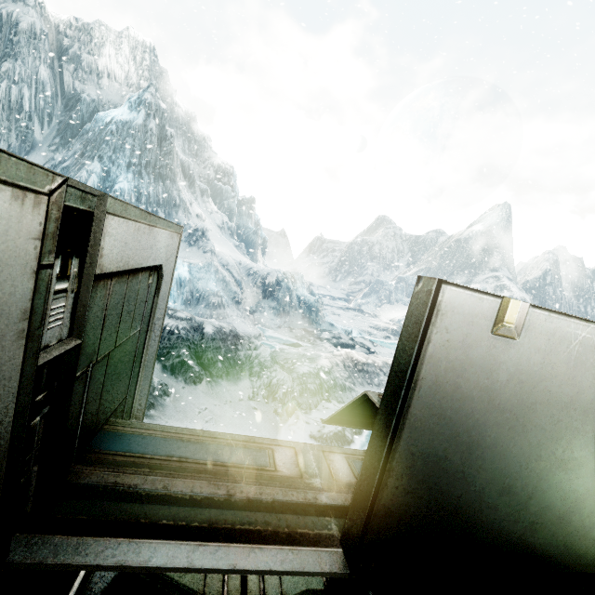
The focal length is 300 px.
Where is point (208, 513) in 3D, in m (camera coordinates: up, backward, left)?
(-1.02, -1.41, 0.42)

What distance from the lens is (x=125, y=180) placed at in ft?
84.1

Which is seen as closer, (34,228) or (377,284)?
(34,228)

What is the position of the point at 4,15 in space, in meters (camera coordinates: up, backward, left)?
(24.61, -25.95, 25.59)

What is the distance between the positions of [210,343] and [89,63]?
1501 inches

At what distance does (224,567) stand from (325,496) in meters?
0.69

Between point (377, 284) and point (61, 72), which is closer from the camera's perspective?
point (61, 72)

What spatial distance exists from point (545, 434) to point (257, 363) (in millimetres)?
12402

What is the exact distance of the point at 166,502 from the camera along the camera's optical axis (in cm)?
141

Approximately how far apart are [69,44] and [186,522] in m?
47.5

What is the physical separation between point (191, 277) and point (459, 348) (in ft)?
71.7

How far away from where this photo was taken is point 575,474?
1.45 m

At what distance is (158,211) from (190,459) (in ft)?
97.7

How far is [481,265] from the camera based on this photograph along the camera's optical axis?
66.9m

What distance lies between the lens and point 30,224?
0.78m

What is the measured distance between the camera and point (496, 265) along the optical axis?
64.9m

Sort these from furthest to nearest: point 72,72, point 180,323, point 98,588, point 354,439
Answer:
point 72,72 → point 180,323 → point 354,439 → point 98,588

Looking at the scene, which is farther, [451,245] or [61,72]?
[451,245]

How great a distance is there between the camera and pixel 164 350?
11344mm

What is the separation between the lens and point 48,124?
2786 cm

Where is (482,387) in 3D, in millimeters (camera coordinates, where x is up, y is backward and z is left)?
(-385, -1277, -796)

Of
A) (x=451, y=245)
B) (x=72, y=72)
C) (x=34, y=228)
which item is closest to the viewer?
(x=34, y=228)

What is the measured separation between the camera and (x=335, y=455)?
83.6 inches
